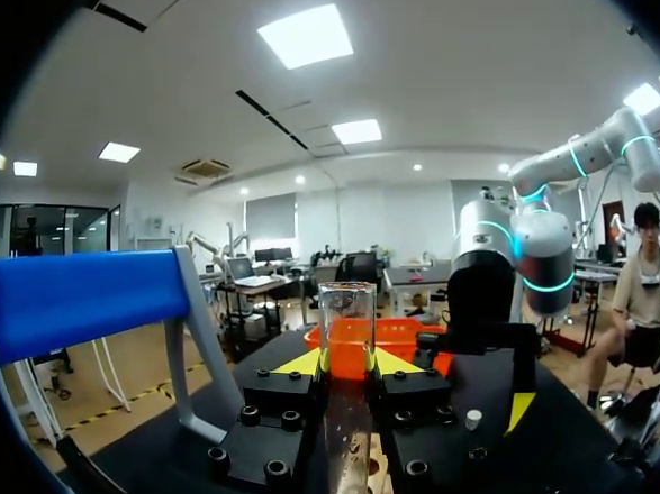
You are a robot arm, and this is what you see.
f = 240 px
the surface at (485, 124) depth (from camera)	2.4 m
less depth (the surface at (350, 94) vs the tube near (349, 316))	the tube near (349, 316)
distance camera to the surface at (246, 285)	2.0 m
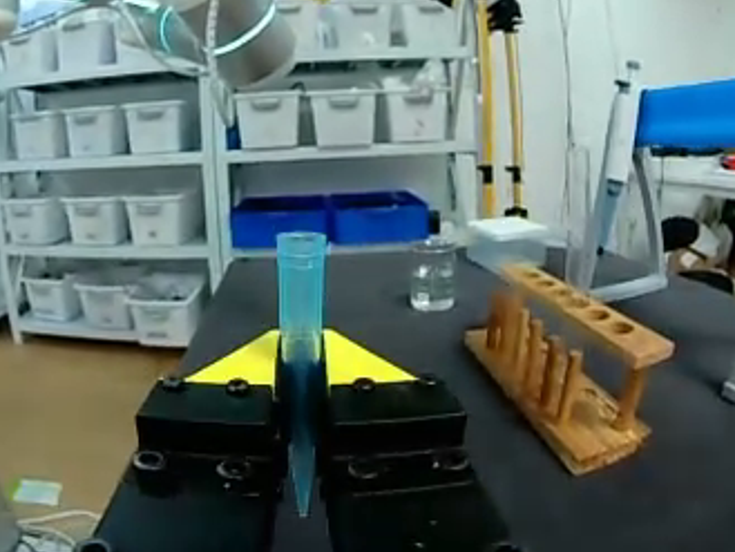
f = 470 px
the surface at (150, 77) depth (from camera)	2.0 m
less depth (the surface at (14, 14) vs the surface at (260, 182))	the surface at (14, 14)
distance camera to the surface at (68, 327)	2.0 m
